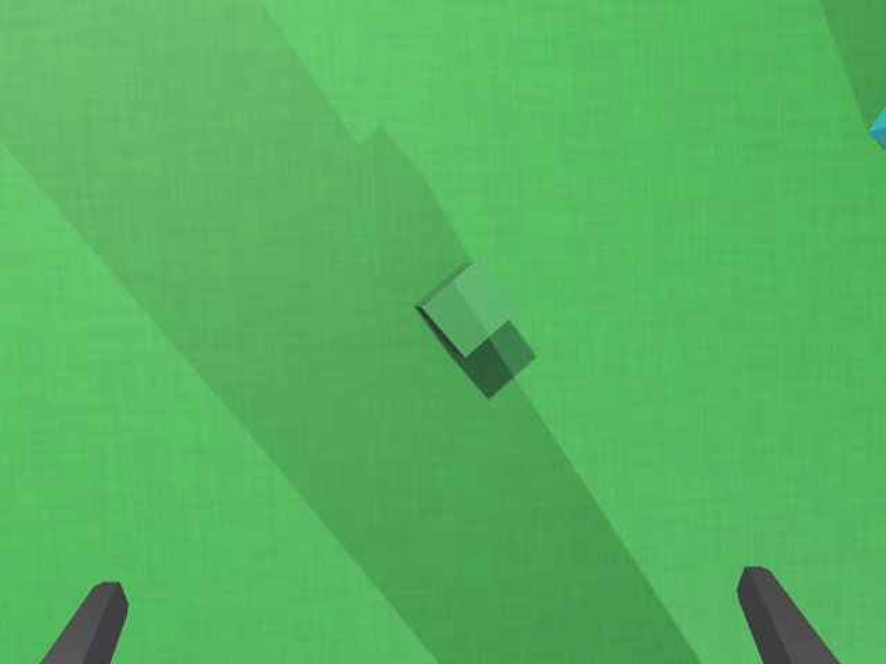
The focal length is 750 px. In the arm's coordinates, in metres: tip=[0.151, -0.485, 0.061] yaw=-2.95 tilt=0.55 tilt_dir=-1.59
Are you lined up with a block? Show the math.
Block: at (465, 309)
Where the gripper would land: (390, 455)
Error right in the image ≈ 0.020 m
Error up in the image ≈ 0.043 m
Image right, in the arm's axes = (cos(yaw), sin(yaw)) = (cos(-2.95), sin(-2.95)) = (-0.982, -0.190)
Image up, in the arm's axes = (-sin(yaw), cos(yaw)) = (0.190, -0.982)
Move = error right × image right + error up × image up = 0.020 × (-0.982, -0.190) + 0.043 × (0.190, -0.982) = (-0.011, -0.046) m
Goal = tip + move = (0.151, -0.485) + (-0.011, -0.046) = (0.140, -0.531) m
Distance to move = √((-0.011)² + (-0.046)²) = 0.047 m
Lined up (within 0.02 m)? 0.047 ≥ 0.02, so no
